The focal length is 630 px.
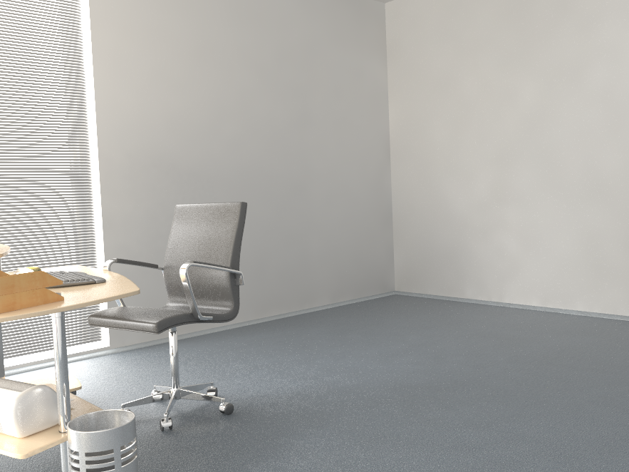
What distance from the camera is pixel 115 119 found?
14.9ft

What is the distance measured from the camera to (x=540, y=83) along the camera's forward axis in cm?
524

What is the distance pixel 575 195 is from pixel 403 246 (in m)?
1.90

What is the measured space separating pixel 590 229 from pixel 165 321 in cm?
363

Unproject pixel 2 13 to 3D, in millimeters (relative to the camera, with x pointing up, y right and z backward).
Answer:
(1428, -2000, -4089)

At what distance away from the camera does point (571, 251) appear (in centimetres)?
514

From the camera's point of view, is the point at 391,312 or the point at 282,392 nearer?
the point at 282,392

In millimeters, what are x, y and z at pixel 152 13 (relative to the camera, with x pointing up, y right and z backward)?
(1648, -1205, -4705)

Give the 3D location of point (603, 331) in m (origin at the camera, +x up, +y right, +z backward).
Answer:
(-0.69, 2.09, -4.52)

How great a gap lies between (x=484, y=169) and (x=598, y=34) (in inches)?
56.8

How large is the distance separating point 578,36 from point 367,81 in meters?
2.04

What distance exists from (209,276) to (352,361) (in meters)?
1.23

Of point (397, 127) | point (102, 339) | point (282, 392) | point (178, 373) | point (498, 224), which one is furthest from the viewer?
point (397, 127)

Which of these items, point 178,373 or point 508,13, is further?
point 508,13

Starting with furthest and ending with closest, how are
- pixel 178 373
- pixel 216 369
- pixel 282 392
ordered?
pixel 216 369, pixel 282 392, pixel 178 373

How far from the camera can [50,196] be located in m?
4.32

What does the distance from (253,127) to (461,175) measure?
78.6 inches

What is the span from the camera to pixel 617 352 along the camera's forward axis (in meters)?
3.93

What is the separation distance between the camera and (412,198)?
6347mm

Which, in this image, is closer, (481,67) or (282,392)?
(282,392)

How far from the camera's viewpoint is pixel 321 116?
19.2 ft

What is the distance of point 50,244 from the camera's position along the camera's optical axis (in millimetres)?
4325

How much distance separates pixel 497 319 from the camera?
16.7ft
